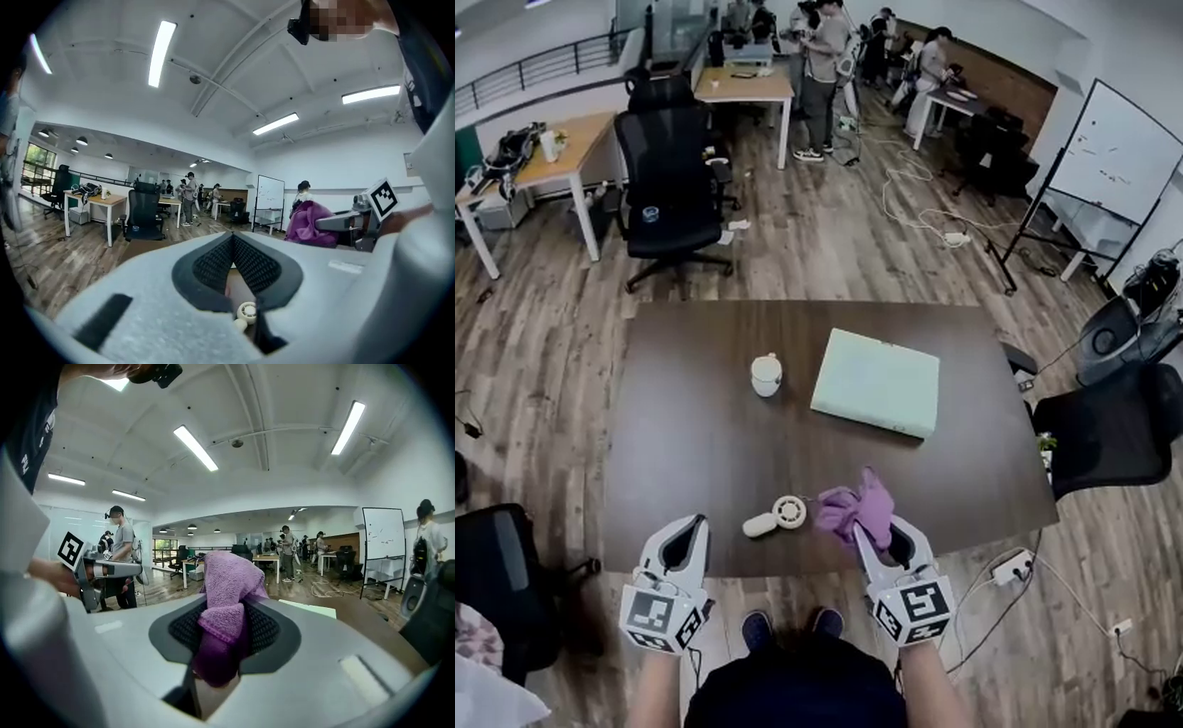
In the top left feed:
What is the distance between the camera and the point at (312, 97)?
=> That's 1.67 m.
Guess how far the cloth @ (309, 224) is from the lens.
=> I'd estimate 0.20 m.
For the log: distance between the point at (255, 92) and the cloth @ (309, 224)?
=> About 2.93 m, straight-line.
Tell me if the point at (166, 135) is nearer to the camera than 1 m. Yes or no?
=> No
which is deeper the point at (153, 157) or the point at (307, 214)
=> The point at (153, 157) is the farther one.
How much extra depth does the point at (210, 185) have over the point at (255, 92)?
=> 3.86 m.
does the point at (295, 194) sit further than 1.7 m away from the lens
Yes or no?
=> Yes
